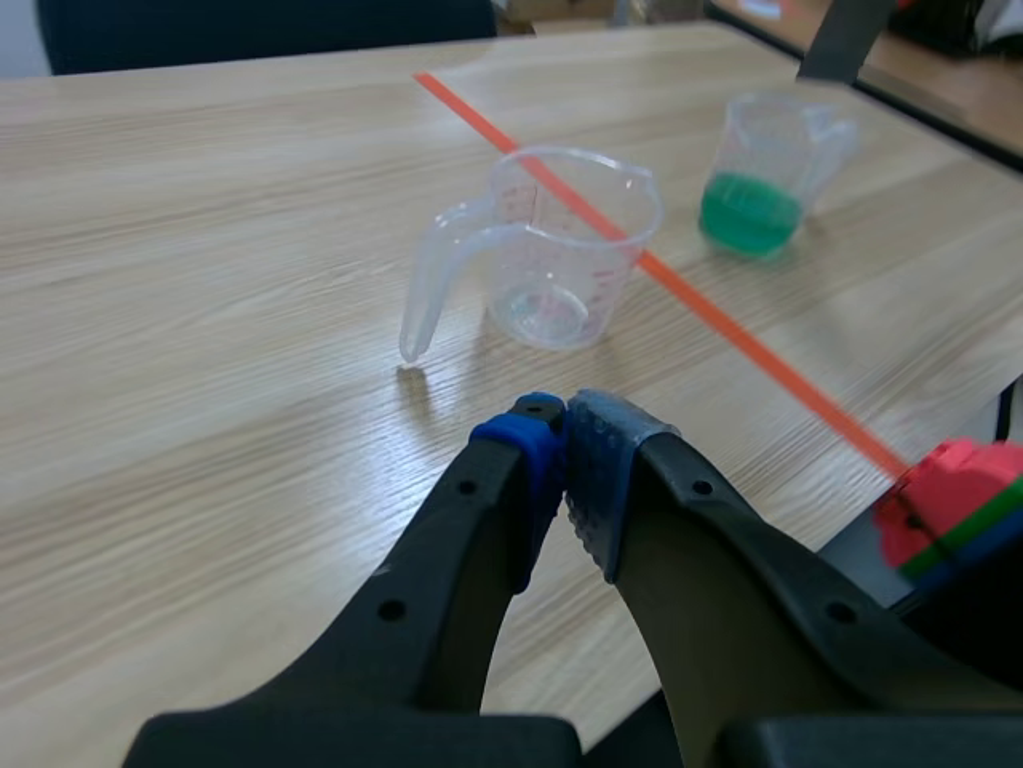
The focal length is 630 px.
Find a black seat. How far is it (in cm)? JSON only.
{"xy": [90, 36], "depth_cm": 50.3}
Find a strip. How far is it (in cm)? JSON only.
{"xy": [860, 439], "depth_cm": 37.2}
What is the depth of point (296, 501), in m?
0.279
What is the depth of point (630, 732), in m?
0.244
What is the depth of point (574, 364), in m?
0.370
